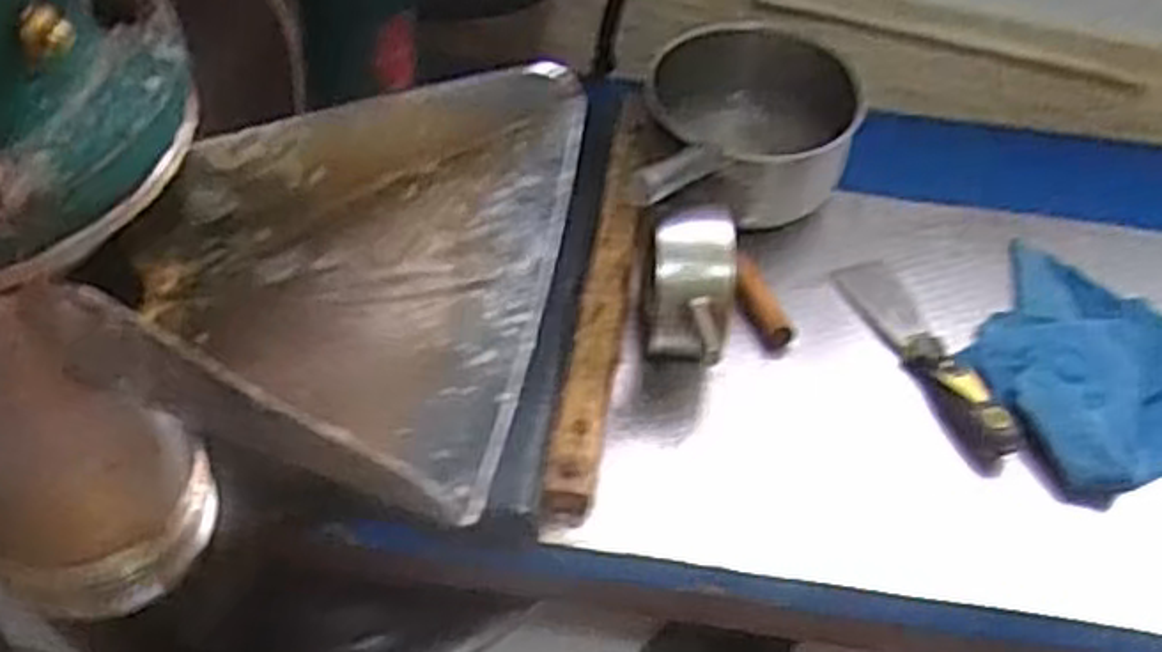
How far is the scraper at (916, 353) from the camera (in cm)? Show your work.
Edges: (850, 265), (1016, 450)
Real size ≈ 17.5 cm
Size in the image = √((1016 - 850)² + (450 - 265)²) = 249 px
Focal length ≈ 1160 px
Depth = focal length × real size / size in the image = 1160 × 17.5 / 249 = 81.5 cm
